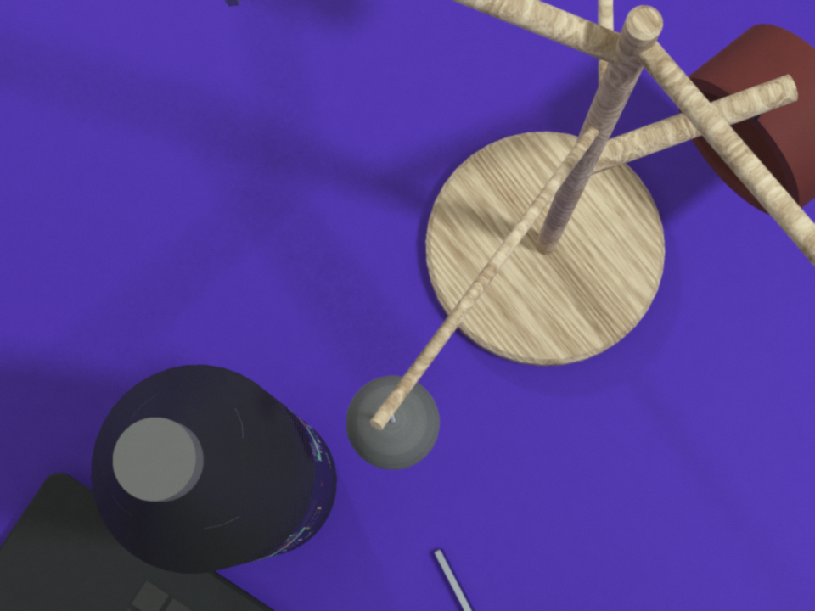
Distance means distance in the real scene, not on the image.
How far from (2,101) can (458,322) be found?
457 mm

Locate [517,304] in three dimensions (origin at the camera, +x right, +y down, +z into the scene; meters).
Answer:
(0.067, -0.001, 0.751)

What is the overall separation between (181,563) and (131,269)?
0.308 meters

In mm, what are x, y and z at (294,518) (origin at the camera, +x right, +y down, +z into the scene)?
(-51, 96, 554)

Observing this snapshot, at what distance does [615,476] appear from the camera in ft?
2.448

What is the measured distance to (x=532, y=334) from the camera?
748 millimetres

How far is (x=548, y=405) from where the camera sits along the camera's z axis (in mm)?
754

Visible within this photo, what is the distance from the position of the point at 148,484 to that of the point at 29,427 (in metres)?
0.346

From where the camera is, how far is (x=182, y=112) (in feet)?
2.590

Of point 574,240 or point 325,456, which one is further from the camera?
point 574,240

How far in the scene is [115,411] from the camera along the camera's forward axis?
51.7cm

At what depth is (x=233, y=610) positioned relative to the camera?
724 millimetres

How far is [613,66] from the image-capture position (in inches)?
17.67

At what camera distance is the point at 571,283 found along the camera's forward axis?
753 millimetres

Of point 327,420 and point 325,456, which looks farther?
point 327,420

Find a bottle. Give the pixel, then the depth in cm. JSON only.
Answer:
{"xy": [209, 472], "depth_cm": 46.7}

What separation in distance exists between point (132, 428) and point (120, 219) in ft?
1.174

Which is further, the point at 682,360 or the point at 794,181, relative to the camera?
the point at 682,360
